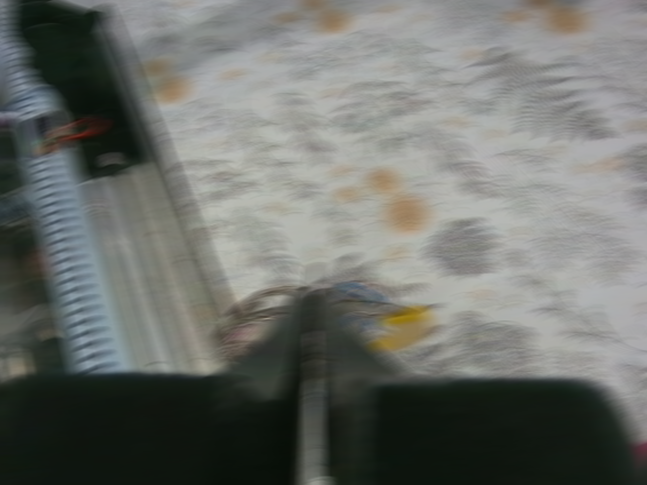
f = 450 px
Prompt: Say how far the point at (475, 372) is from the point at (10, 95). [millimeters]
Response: Around 571 mm, point to point.

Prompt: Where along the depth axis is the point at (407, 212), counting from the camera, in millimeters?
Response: 416 mm.

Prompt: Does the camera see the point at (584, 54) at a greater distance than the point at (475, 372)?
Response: yes

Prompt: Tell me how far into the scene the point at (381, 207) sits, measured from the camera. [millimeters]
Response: It's 419 mm away.

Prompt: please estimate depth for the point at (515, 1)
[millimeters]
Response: Looks like 522 mm.

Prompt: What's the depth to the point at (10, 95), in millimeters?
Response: Its depth is about 503 mm.

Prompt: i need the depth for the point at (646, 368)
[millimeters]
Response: Around 351 mm.

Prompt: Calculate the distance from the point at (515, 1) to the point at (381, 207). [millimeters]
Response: 321 mm

